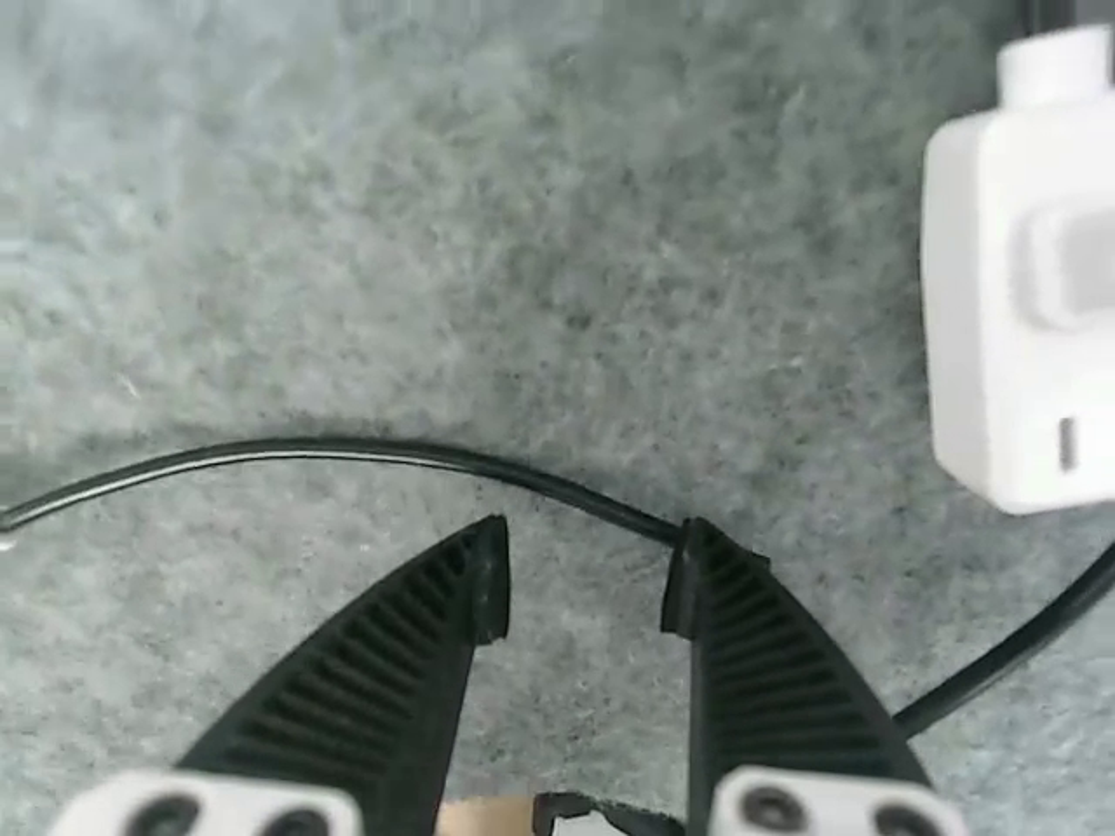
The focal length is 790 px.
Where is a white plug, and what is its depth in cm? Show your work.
Location: (1020, 175)
Edges: (1018, 42), (1018, 512)
Size in the image = 512 - 42 = 470 px
True size: about 5.8 cm
Distance = focal length * true size / size in the image = 790 * 5.8 / 470 = 9.7 cm
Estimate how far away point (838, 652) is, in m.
0.10
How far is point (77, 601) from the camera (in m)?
0.15
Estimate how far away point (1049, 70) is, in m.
0.09
